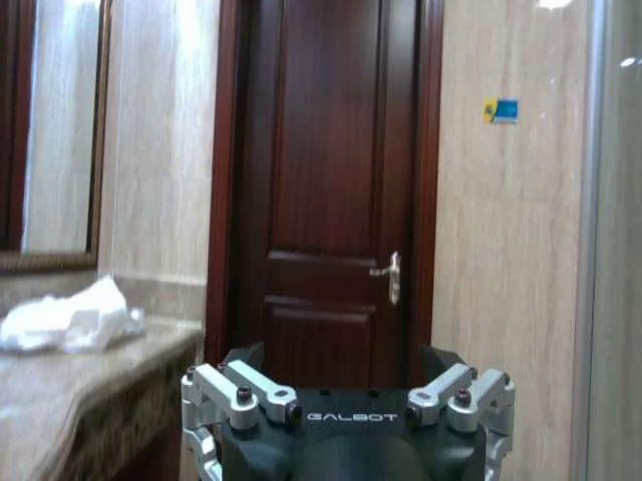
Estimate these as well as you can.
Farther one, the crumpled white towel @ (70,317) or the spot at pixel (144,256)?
spot at pixel (144,256)
